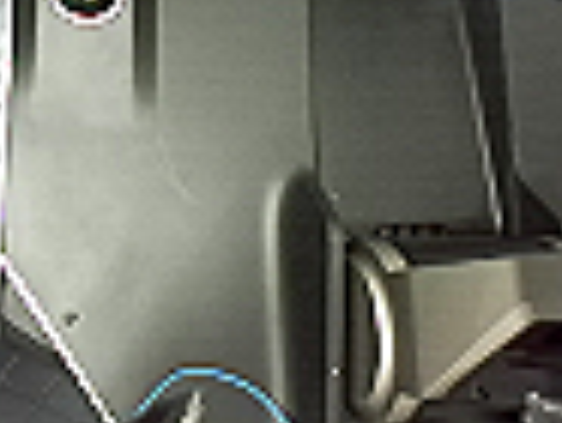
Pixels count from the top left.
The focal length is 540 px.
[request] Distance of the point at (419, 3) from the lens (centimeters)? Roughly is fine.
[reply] 53
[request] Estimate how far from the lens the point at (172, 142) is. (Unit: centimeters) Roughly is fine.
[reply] 39
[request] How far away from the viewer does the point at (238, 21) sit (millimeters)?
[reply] 424
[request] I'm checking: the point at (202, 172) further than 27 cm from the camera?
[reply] yes
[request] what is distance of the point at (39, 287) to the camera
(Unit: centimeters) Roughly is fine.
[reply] 35
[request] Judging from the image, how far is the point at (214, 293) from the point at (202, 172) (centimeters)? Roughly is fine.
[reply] 9
